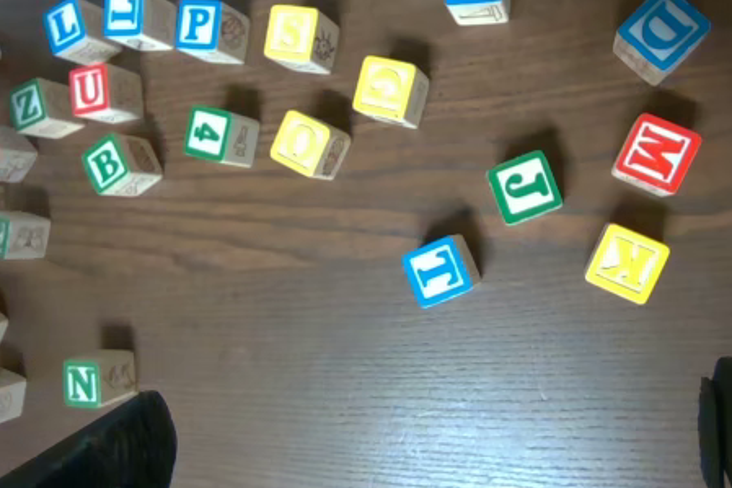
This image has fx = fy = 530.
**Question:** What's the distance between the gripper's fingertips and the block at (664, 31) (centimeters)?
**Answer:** Estimated at 22.7 cm.

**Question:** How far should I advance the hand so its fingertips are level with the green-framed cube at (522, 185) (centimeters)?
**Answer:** Something like 17.7 cm.

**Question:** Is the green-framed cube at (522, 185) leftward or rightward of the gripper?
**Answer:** The answer is right.

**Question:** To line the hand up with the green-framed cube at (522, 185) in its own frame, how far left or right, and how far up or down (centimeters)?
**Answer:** Move the gripper 4.9 cm right and 2.0 cm down.

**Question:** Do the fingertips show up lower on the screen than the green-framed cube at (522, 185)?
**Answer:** Yes.

